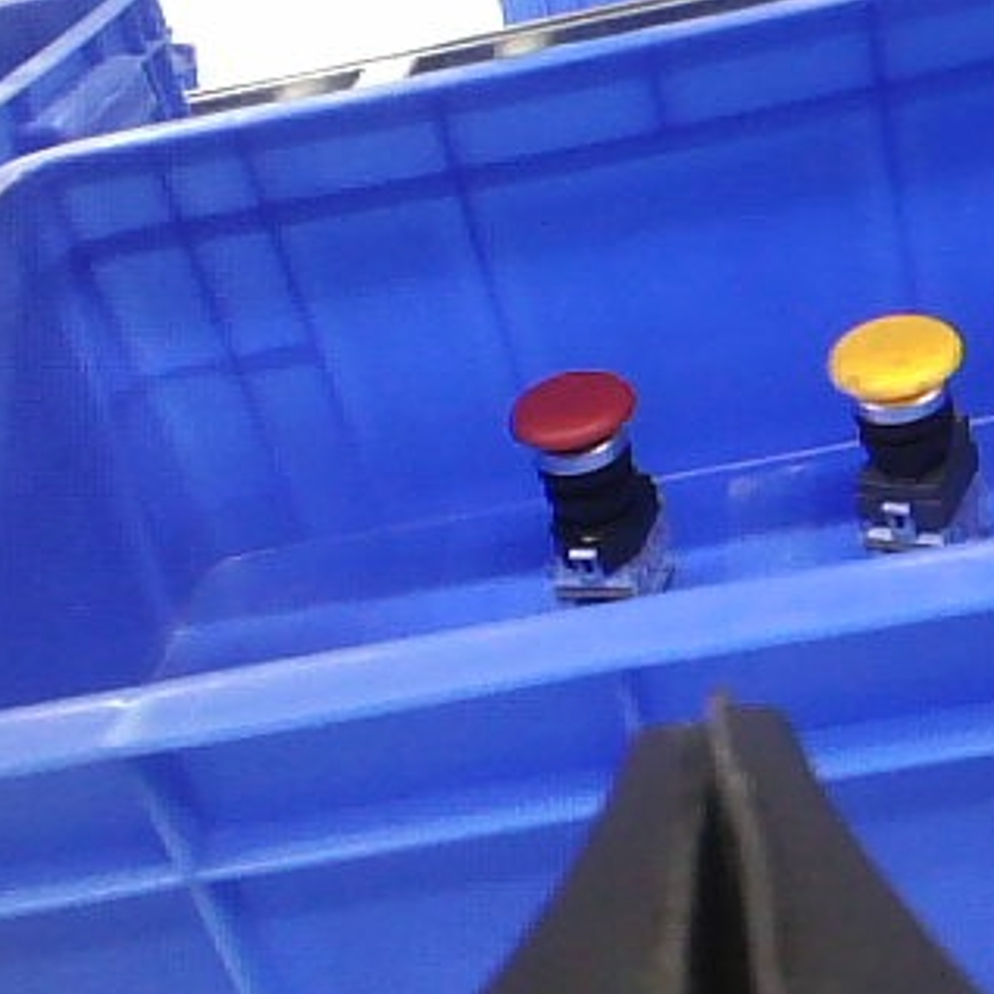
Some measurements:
Pretend the robot grabs the red button at pixel (570, 414) and brings it to the yellow button at pixel (889, 361). Does the gripper carry it left or right in the frame?
right

Does the red button at pixel (570, 414) measure under 6 centimeters across?
yes

Based on the image, is the yellow button at pixel (889, 361) more than 9 centimeters across?
no

